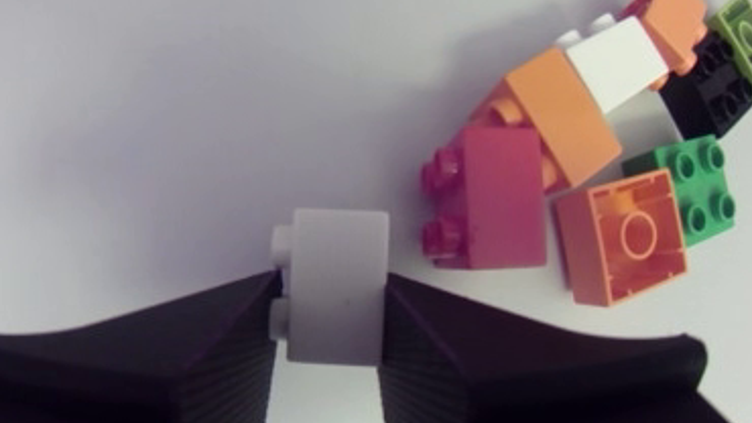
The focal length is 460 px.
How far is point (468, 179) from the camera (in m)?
0.096
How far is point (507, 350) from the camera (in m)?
0.048
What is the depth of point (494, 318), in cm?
6.3
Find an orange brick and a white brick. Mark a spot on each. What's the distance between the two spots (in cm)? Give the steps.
Orange brick: at (564, 112), depth ≈ 10.0 cm
White brick: at (334, 285), depth ≈ 8.7 cm
Difference in the image plane ≈ 6.5 cm
Depth difference = 10.0 - 8.7 = 1.3 cm
Distance = √(difference in the image plane² + depth difference²) = √(6.5² + 1.3²) = 6.6 cm
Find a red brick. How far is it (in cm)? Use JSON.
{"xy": [482, 194], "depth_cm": 9.6}
